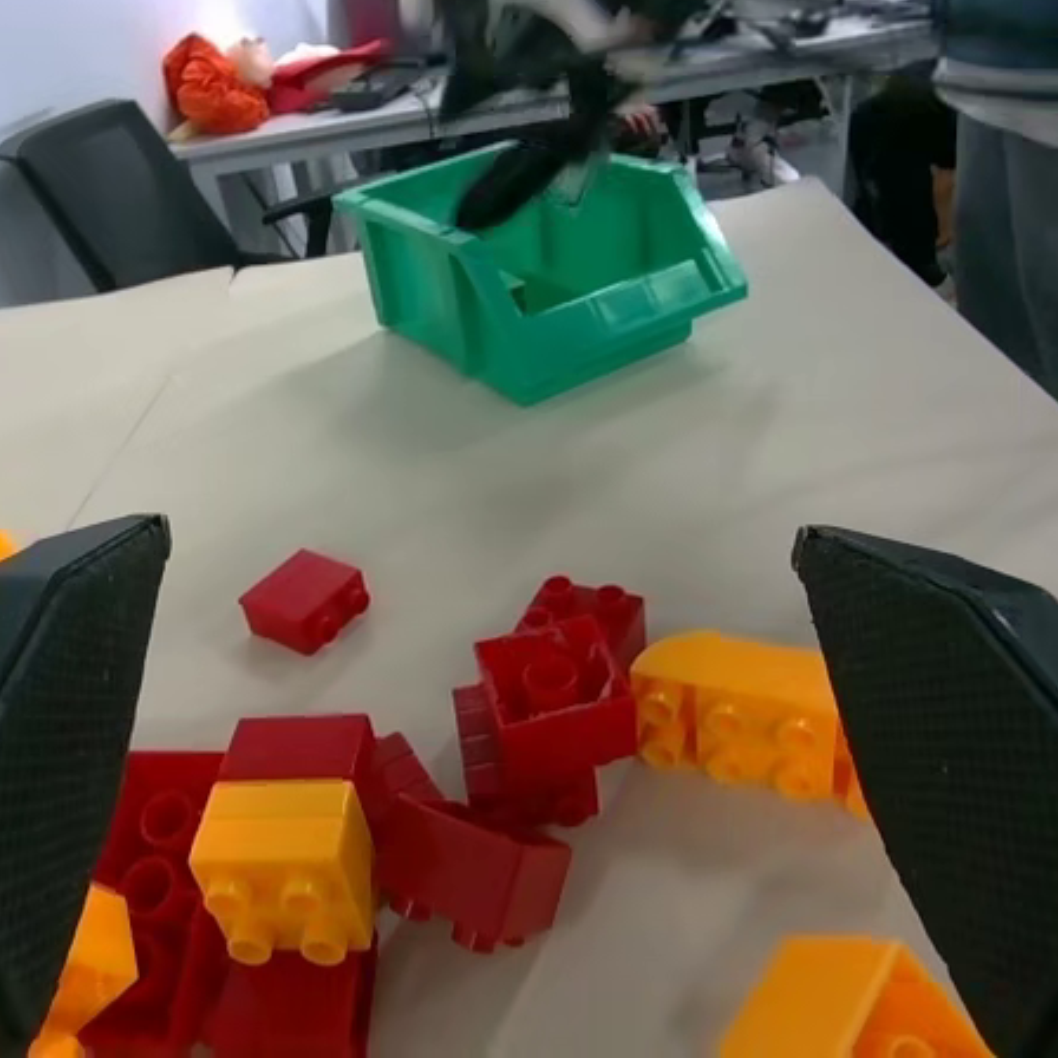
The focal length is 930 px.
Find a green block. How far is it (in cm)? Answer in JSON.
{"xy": [624, 301], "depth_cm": 42.9}
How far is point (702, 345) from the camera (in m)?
0.475
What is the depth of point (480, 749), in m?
0.230
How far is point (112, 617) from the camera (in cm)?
8.4
